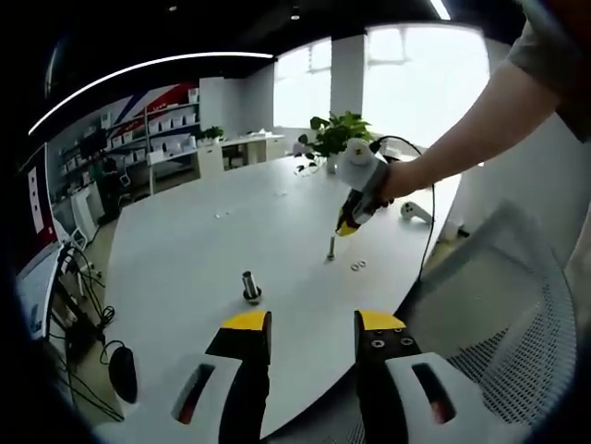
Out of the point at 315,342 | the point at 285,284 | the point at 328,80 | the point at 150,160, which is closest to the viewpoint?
the point at 315,342

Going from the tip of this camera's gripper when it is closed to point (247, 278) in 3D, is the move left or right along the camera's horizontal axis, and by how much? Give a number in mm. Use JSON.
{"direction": "left", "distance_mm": 103}

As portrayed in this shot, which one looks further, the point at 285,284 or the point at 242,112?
the point at 242,112

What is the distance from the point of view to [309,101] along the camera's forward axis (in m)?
3.45

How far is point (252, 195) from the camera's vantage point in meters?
0.77

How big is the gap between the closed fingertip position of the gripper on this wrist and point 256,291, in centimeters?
23.4

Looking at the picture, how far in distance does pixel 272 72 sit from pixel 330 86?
2285mm

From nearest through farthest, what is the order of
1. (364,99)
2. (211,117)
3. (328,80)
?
(364,99), (328,80), (211,117)

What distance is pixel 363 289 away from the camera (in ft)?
1.20

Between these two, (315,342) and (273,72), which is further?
(273,72)

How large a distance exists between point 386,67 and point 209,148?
300.8 centimetres

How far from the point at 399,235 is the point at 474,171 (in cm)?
211.9

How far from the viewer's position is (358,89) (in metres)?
2.43

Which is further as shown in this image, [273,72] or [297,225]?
[273,72]

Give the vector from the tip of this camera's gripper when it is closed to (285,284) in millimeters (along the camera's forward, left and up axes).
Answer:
(252, 47, -66)

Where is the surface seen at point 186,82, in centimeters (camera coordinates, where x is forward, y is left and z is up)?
(374.6, 369.6, 422.9)

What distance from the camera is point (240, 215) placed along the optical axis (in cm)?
62.2

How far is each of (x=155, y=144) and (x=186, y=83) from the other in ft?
6.77

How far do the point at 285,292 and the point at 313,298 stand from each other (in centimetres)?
5.4

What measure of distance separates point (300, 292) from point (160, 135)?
601.1cm

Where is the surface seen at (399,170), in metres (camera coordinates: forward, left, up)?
(0.282, -0.141, 0.088)

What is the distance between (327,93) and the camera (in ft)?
10.20

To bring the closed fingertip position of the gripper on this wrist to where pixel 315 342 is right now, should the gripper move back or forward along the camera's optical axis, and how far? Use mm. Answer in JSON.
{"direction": "forward", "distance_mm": 144}

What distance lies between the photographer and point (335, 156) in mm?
1027

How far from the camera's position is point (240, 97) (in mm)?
4991

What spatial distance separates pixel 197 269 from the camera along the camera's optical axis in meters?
0.40

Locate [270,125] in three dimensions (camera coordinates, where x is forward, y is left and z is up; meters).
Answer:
(4.533, 1.052, 2.592)
